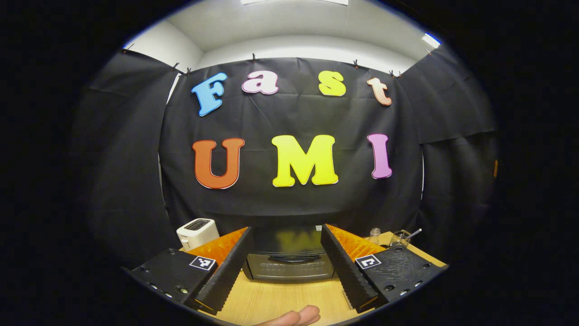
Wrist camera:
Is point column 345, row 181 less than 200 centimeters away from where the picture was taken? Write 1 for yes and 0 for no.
1
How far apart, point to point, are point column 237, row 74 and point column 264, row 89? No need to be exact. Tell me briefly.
Best guess: 26 centimeters.
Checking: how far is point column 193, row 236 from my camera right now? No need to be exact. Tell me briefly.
It's roughly 40 centimeters from the lens.
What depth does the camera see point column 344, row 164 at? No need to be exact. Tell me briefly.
Depth: 71 centimeters.
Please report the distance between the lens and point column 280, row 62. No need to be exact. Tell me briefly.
Roughly 75 centimeters from the viewpoint.
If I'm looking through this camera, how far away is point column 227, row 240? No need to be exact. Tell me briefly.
It's roughly 10 centimeters from the lens.
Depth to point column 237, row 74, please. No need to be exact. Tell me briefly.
I'd estimate 73 centimeters.
